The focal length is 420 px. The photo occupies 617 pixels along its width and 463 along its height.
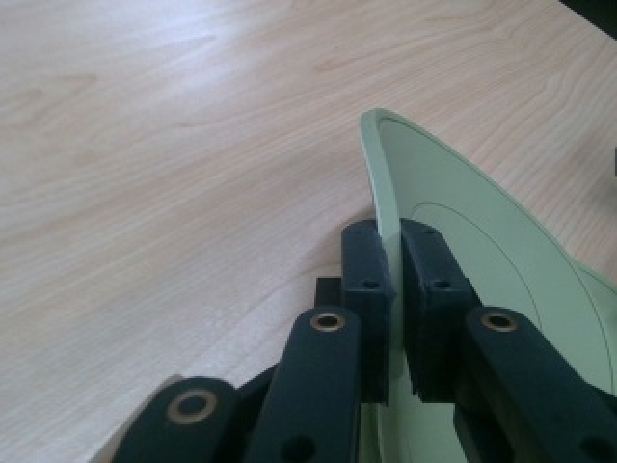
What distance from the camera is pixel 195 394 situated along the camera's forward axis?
6.2 centimetres

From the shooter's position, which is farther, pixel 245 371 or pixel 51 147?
pixel 51 147

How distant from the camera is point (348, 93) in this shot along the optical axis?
247 millimetres

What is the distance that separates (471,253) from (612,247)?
110 millimetres

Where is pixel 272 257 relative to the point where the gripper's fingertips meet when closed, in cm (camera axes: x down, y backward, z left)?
(0.4, -7.2, 3.4)

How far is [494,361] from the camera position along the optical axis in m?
0.061

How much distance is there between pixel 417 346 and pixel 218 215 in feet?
0.427

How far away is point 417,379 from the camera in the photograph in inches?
3.16

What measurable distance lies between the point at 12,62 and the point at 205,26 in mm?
100

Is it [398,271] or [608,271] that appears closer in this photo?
[398,271]

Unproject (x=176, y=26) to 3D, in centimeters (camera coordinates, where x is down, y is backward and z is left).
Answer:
(-12.0, -25.1, 7.7)

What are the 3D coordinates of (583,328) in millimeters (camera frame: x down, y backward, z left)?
(44, -176, -123)

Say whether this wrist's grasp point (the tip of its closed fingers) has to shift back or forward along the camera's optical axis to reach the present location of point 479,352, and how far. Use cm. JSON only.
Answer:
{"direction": "back", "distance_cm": 4.8}

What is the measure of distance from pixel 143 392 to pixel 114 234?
0.066 meters

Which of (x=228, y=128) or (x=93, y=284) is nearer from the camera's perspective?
(x=93, y=284)

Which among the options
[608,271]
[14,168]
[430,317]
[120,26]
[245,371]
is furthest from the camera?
[120,26]

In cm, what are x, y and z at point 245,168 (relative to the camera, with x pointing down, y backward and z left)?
(-3.0, -20.6, 3.0)

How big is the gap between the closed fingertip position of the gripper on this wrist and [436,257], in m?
0.026

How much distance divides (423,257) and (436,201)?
3.72 inches

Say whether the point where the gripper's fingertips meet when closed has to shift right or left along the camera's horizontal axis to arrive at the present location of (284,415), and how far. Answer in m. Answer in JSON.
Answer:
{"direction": "left", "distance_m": 0.022}

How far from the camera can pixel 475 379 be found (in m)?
0.066

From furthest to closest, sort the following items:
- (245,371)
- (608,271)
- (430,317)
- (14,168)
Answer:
(608,271), (14,168), (245,371), (430,317)

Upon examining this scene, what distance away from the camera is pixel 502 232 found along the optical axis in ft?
0.595

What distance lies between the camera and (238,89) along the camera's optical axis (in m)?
0.233

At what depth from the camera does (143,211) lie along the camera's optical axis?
0.610 feet

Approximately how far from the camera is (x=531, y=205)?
0.742 ft

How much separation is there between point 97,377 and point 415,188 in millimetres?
139
